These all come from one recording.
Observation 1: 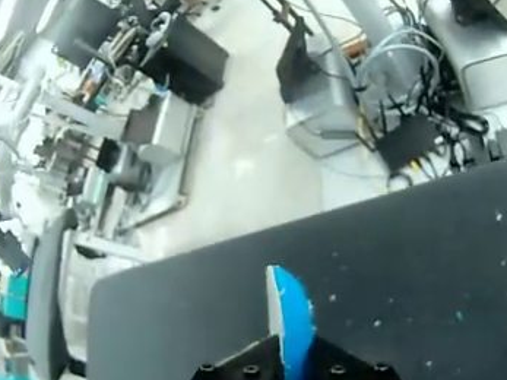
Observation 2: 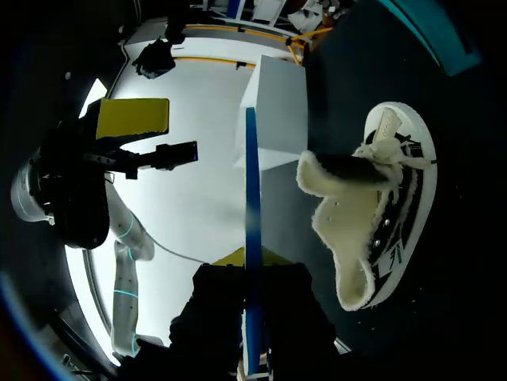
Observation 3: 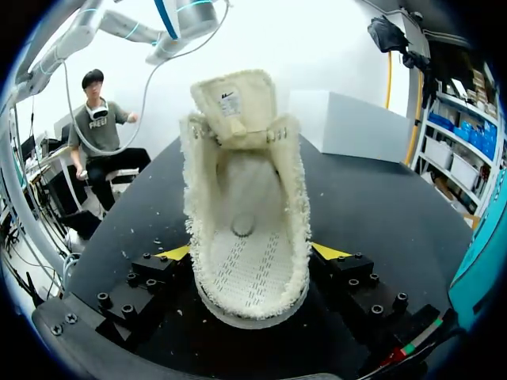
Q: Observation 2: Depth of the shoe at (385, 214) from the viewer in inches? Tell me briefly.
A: It's roughly 4.2 inches from the lens.
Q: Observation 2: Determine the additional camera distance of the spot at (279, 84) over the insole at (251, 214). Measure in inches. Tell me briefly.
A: Approximately 11.1 inches.
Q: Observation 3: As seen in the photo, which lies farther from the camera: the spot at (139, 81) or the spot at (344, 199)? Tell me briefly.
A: The spot at (139, 81), I'd say.
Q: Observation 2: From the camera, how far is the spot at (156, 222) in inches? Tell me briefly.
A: 55.7 inches.
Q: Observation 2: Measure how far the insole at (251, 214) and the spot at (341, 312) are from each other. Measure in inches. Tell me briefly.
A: Around 10.8 inches.
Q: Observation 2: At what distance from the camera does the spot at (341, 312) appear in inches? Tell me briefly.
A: 8.2 inches, roughly.
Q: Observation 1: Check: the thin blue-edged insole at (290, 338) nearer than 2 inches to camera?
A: no
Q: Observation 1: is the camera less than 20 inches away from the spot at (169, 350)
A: yes
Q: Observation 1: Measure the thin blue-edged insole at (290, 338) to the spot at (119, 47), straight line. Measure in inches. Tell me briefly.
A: They're about 89.7 inches apart.
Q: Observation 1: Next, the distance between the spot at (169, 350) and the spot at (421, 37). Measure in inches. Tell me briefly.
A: I get 38.7 inches.
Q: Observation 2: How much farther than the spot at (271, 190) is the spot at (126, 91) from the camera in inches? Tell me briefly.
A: Just about 27.0 inches.
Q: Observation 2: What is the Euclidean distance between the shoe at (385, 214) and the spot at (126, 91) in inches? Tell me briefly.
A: Looks like 92.9 inches.
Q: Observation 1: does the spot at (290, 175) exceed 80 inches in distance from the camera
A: no
